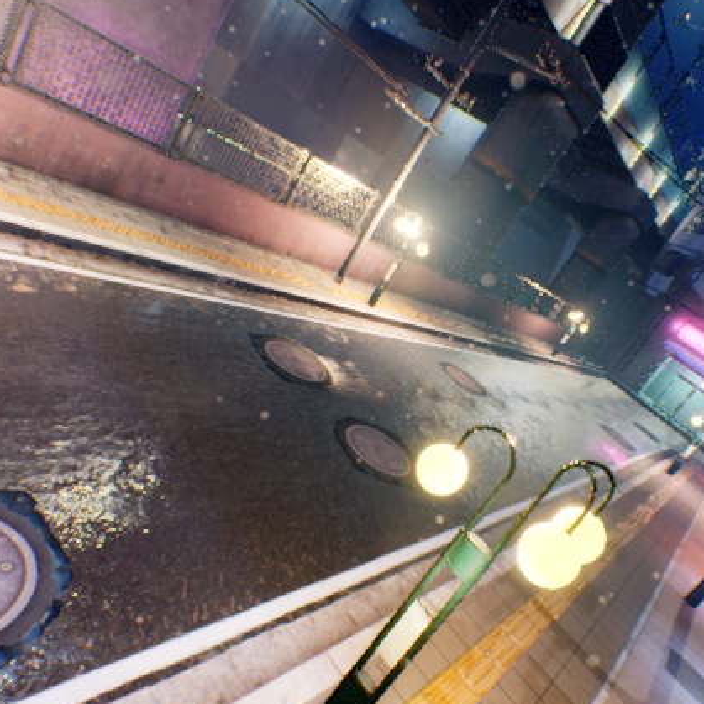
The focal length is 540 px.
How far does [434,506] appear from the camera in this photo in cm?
688

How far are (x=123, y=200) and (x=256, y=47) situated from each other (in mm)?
14290

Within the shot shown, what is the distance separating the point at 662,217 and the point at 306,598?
37201mm

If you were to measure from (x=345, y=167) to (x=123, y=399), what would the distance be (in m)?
23.5

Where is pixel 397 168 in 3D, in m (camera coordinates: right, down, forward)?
(2.59, -9.82, 29.12)

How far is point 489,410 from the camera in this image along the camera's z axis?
1188 cm

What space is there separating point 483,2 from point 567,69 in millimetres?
3868

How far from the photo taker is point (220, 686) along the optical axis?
11.5ft

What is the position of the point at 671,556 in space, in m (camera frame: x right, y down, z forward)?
(6.06, 3.89, 9.38)

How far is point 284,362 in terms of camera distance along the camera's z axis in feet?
27.2

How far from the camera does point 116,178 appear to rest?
31.2 feet

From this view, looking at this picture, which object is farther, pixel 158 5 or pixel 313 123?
pixel 313 123

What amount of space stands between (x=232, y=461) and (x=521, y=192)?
17.8 meters

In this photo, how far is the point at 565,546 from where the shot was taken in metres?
2.21

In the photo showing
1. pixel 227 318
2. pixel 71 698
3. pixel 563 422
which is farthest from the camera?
pixel 563 422

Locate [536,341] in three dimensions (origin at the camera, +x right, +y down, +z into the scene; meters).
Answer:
(9.06, -0.48, 25.22)

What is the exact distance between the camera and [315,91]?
23.5 m

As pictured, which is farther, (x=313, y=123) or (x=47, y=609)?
(x=313, y=123)

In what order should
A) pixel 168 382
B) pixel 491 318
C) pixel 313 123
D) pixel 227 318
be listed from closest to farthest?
pixel 168 382 → pixel 227 318 → pixel 491 318 → pixel 313 123

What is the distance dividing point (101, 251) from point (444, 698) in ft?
22.9

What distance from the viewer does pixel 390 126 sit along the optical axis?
1066 inches

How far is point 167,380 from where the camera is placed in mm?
6246

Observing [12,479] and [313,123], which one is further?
[313,123]
